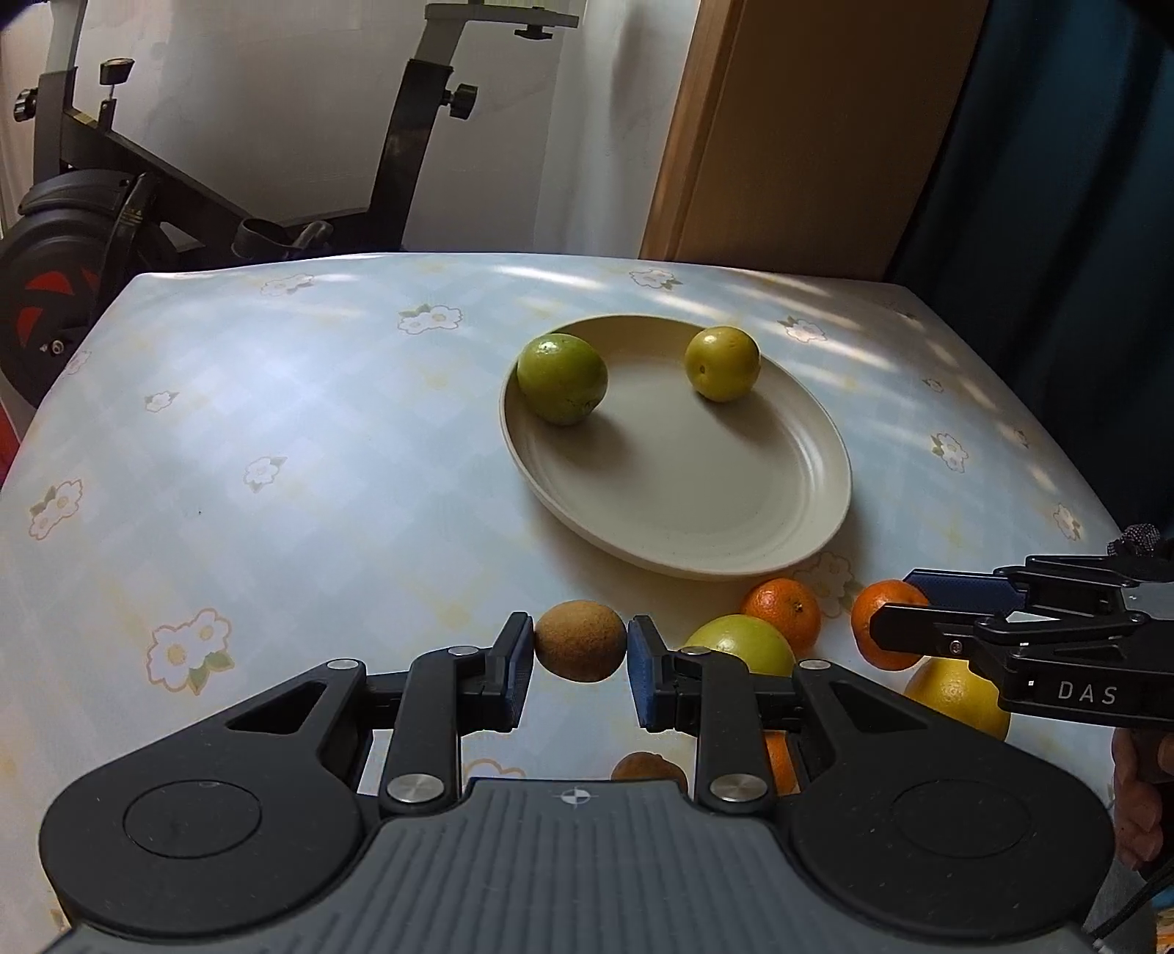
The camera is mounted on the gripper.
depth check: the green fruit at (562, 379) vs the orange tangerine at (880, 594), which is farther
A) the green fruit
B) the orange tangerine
A) the green fruit
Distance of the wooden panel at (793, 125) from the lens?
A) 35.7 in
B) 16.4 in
B) 16.4 in
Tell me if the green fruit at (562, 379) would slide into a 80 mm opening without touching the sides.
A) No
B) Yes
B) Yes
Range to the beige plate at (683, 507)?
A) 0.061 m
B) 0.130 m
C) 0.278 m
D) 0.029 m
C) 0.278 m
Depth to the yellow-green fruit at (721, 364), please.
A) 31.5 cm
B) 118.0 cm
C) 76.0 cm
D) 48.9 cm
A) 31.5 cm
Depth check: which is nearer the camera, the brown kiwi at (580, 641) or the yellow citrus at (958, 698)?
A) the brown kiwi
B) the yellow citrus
A) the brown kiwi
